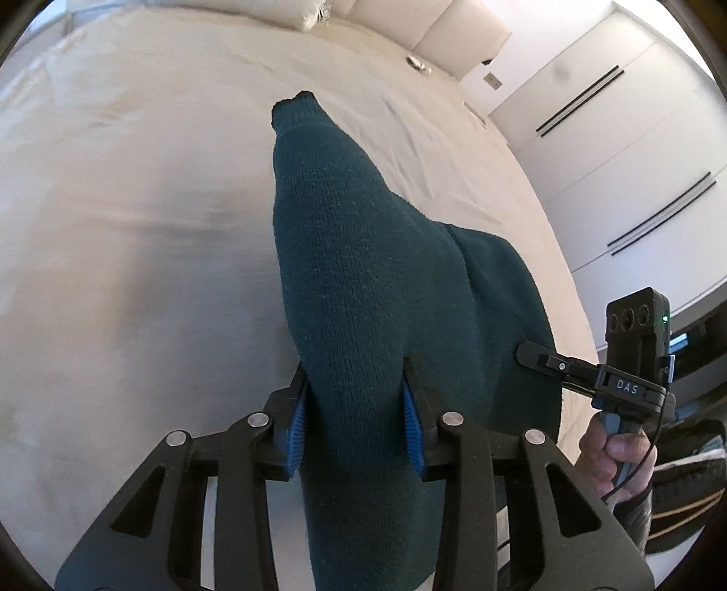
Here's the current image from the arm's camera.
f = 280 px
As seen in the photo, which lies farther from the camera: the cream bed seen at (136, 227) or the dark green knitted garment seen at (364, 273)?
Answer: cream bed
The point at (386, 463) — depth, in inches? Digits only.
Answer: 3.8
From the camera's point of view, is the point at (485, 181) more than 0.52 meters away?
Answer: Yes.
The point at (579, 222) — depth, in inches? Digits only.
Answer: 58.4
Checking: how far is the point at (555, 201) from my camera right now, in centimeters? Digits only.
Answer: 161.7
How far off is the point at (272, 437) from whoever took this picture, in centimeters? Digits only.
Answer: 7.4
